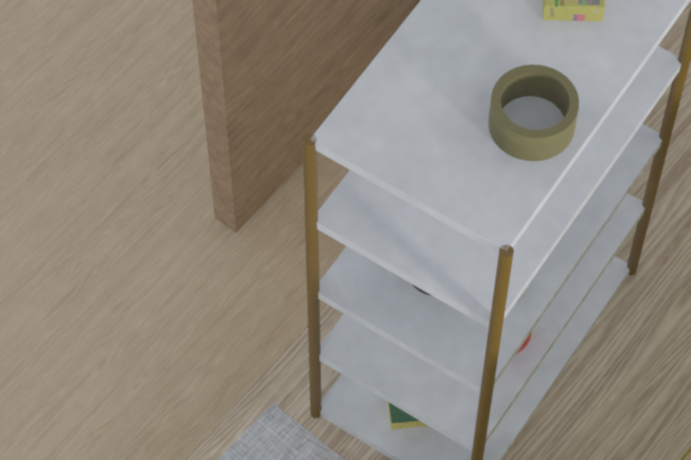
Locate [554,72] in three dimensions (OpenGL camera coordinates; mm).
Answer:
(232, 174, -2311)

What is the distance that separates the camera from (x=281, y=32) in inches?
147.51

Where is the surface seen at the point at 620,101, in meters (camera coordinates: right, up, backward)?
(0.338, 0.158, -2.561)

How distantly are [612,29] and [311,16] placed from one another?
1474 mm

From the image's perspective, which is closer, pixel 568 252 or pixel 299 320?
pixel 568 252

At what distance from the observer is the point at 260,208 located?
415.5 cm

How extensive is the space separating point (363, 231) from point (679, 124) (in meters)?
0.89

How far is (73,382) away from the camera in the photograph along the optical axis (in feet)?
13.01

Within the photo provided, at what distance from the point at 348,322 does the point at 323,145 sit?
0.53 m

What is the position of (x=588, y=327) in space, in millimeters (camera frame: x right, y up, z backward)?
(350, -140, -3001)

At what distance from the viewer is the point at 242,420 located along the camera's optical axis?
9.656 ft

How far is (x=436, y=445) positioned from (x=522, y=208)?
710mm

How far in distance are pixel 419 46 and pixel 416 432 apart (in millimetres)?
725

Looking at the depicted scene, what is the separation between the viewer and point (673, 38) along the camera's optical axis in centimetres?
327.4

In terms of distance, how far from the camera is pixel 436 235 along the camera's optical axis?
2.47 meters

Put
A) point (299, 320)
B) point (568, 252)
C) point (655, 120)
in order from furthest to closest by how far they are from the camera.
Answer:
1. point (299, 320)
2. point (655, 120)
3. point (568, 252)

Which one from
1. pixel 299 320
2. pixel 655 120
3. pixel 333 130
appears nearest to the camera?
pixel 333 130

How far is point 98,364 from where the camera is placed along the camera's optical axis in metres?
3.98

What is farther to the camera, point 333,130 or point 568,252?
point 568,252

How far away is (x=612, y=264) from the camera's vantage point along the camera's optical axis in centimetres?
305.2

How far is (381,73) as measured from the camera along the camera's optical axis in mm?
2368

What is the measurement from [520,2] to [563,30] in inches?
2.45

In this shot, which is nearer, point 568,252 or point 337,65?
point 568,252
